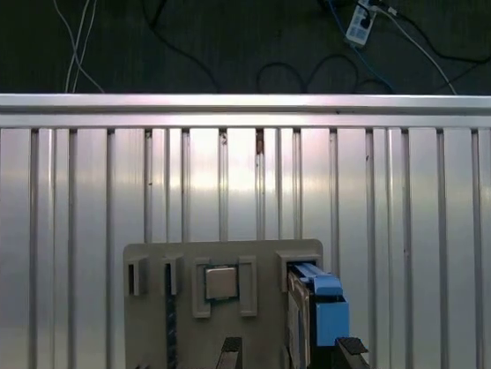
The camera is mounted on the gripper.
1. Let's figure out how wide the small square chip is. (Unit: inches)
1.2in.
2. Range to the small square chip? (Unit: inches)
13.9in.
